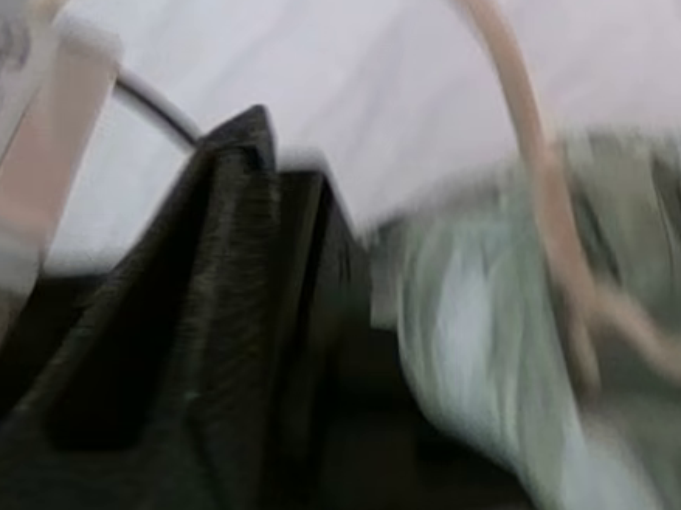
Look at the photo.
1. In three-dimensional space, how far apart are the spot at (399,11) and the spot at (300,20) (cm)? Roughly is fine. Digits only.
7
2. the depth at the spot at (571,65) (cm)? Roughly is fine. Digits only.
47
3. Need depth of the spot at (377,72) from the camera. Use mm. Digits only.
543
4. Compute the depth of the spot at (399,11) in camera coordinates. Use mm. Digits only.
540
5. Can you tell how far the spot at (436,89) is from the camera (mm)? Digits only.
519
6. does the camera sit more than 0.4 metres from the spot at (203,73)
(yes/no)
yes
